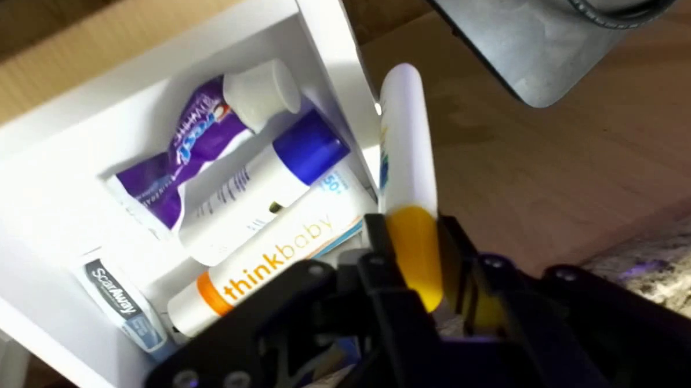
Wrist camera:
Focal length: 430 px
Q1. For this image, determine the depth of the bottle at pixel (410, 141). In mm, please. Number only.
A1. 196

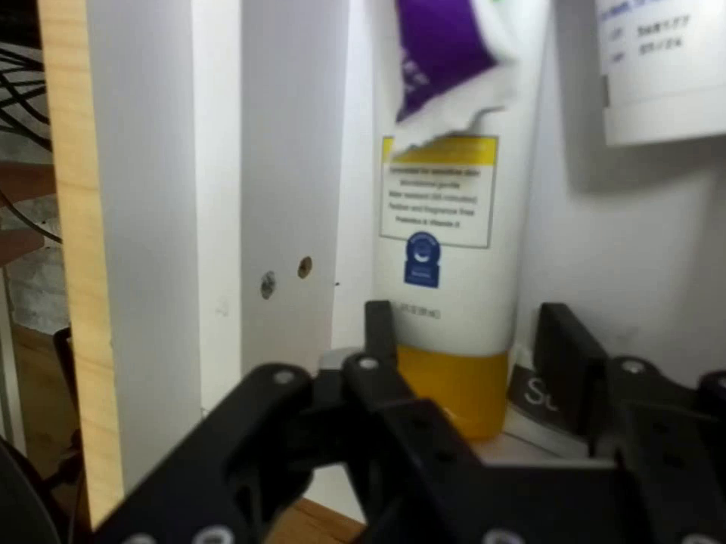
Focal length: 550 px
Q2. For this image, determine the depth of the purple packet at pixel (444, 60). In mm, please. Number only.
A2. 136

